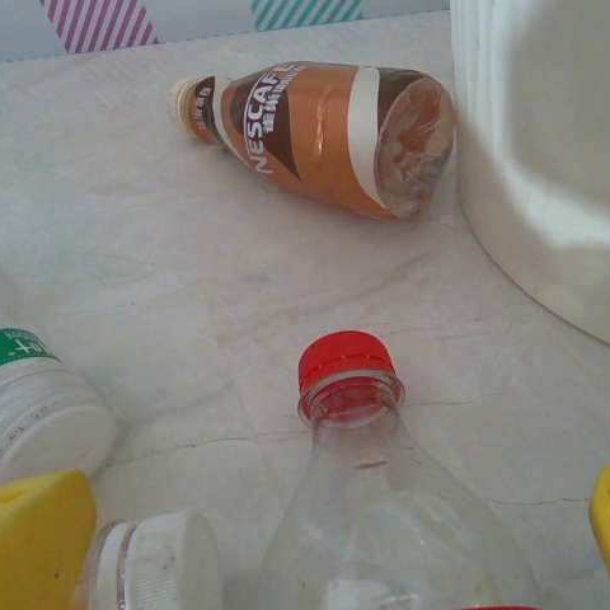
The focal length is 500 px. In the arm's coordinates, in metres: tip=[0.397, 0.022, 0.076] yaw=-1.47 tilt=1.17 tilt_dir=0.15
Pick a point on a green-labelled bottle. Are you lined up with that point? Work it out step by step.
Green-labelled bottle: pixel (9, 408)
Spot straight below the gripper: (353, 530)
Gap right in the image ≈ -0.100 m
Gap up in the image ≈ 0.037 m
Image right, in the arm's axes = (cos(yaw), sin(yaw)) = (cos(-1.47), sin(-1.47)) = (0.101, -0.995)
Image up, in the arm's axes = (-sin(yaw), cos(yaw)) = (0.995, 0.101)
Move = gap right × image right + gap up × image up = -0.100 × (0.101, -0.995) + 0.037 × (0.995, 0.101) = (0.027, 0.103) m
New position = tip + move = (0.397, 0.022) + (0.027, 0.103) = (0.424, 0.125) m
Distance to move = √(0.027² + 0.103²) = 0.106 m
Lined up (within 0.02 m)? 0.106 ≥ 0.02, so no
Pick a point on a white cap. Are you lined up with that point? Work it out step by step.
White cap: pixel (162, 561)
Spot straight below the gripper: (353, 530)
Gap right in the image ≈ -0.040 m
Gap up in the image ≈ -0.007 m
Image right, in the arm's axes = (cos(yaw), sin(yaw)) = (cos(-1.47), sin(-1.47)) = (0.101, -0.995)
Image up, in the arm's axes = (-sin(yaw), cos(yaw)) = (0.995, 0.101)
Move = gap right × image right + gap up × image up = -0.040 × (0.101, -0.995) + (-0.007) × (0.995, 0.101) = (-0.011, 0.039) m
New position = tip + move = (0.397, 0.022) + (-0.011, 0.039) = (0.386, 0.061) m
Distance to move = √((-0.011)² + 0.039²) = 0.041 m
Lined up (within 0.02 m)? 0.041 ≥ 0.02, so no
